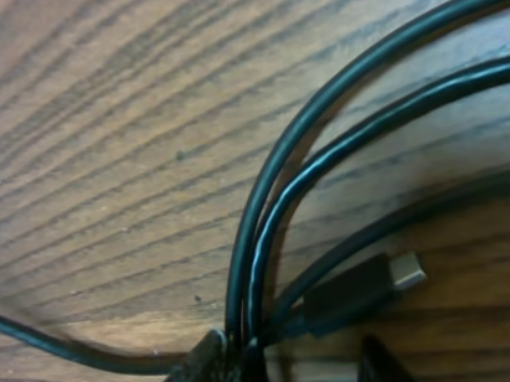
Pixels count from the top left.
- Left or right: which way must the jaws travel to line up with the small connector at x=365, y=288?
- Right
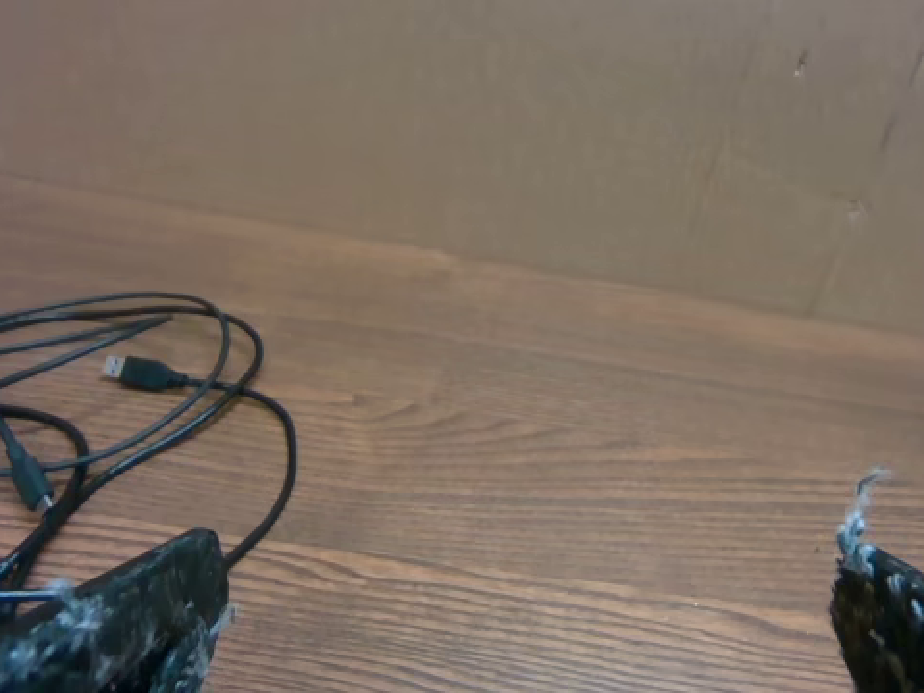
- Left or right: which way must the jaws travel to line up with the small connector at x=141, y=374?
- Left
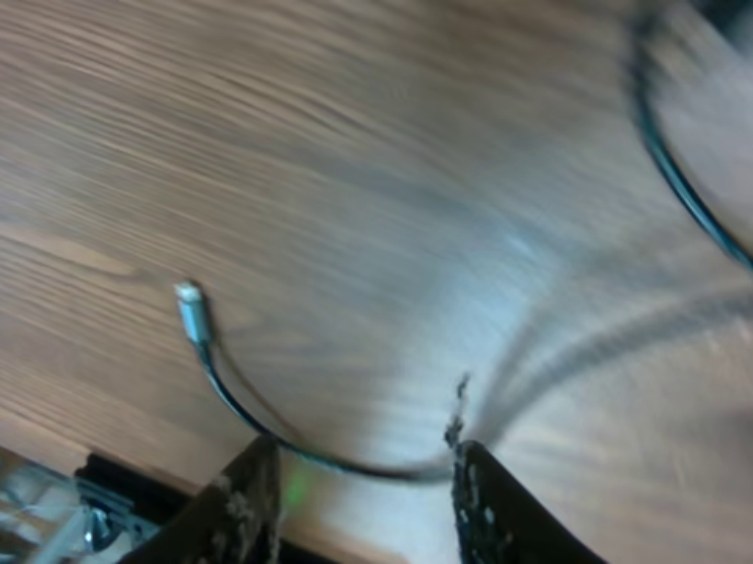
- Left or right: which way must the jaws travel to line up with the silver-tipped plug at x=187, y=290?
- Left
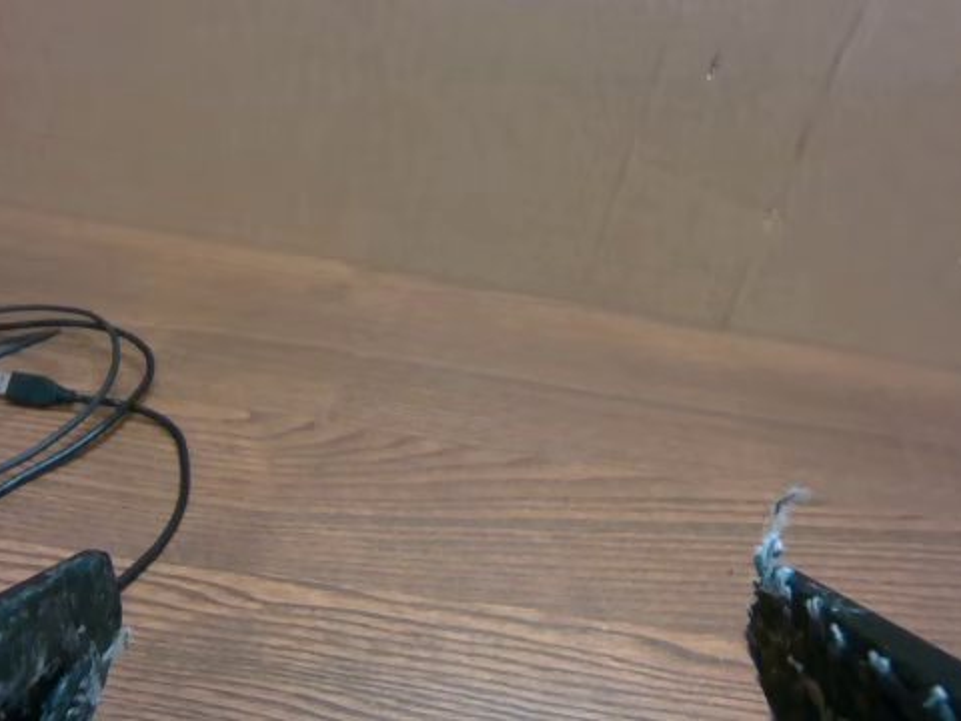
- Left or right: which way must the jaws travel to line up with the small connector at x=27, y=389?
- Left
